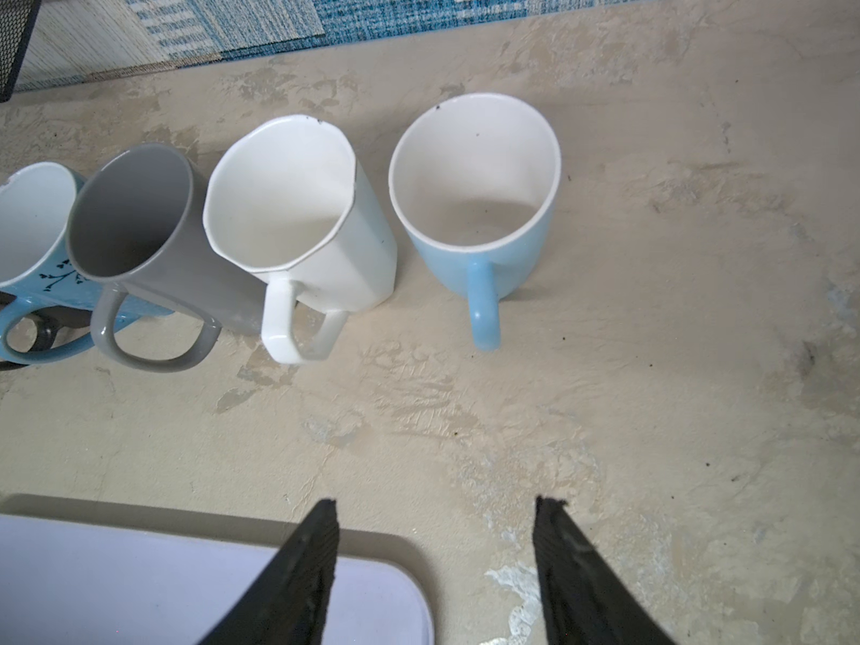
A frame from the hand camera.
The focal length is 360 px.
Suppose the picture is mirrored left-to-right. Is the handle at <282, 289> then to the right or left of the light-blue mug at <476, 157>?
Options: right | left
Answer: right
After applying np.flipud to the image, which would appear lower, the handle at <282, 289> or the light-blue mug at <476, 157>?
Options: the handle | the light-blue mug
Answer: the light-blue mug
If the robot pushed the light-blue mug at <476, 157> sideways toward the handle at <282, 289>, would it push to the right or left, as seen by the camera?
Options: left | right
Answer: left
